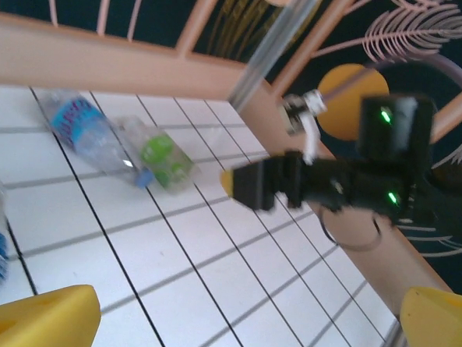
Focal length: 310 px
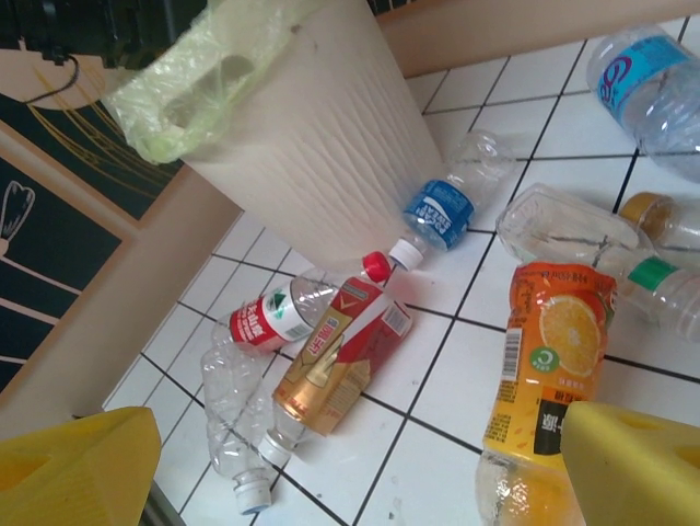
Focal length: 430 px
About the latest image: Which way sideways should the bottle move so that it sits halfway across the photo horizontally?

left

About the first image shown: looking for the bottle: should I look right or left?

left

